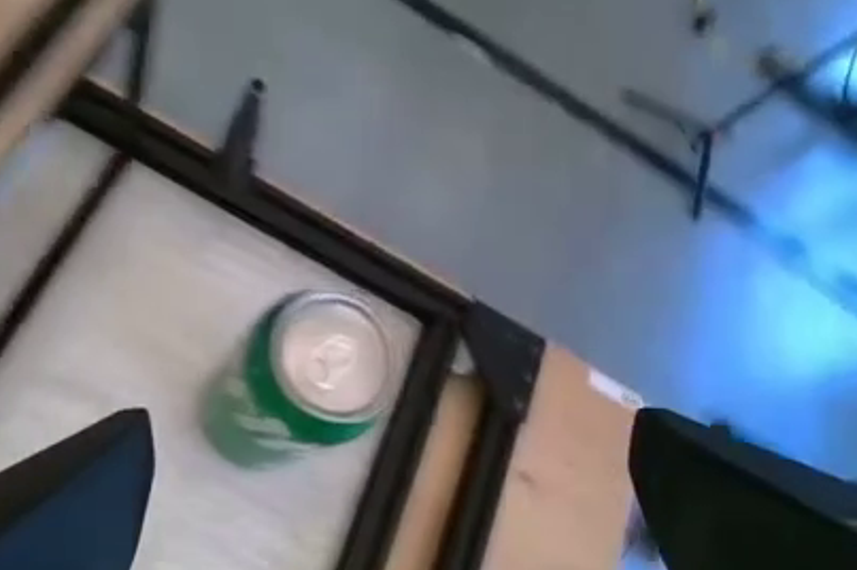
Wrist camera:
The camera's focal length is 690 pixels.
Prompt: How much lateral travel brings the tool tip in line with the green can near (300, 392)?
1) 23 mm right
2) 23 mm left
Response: 2

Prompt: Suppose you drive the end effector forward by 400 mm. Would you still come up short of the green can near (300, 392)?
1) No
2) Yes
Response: 1

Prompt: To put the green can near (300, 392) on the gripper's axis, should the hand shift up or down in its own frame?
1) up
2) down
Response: 2

